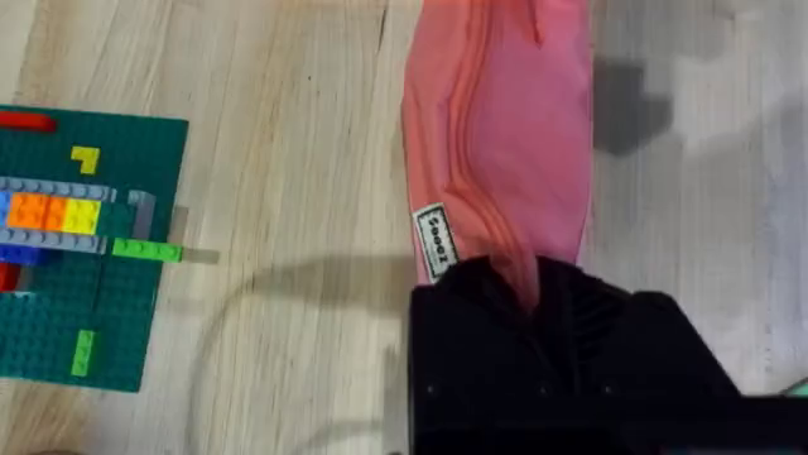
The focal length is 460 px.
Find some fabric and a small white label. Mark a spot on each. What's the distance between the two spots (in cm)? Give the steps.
Fabric: at (498, 86), depth ≈ 19.6 cm
Small white label: at (438, 248), depth ≈ 19.3 cm
Gap across the image ≈ 7.3 cm
Depth gap = 19.6 - 19.3 = 0.3 cm
Distance = sqrt(gap across the image^2 + depth gap^2) = sqrt(7.3^2 + 0.3^2) = 7.3 cm
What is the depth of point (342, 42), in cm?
28.7
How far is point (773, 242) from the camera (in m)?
0.256
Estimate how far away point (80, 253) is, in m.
0.269
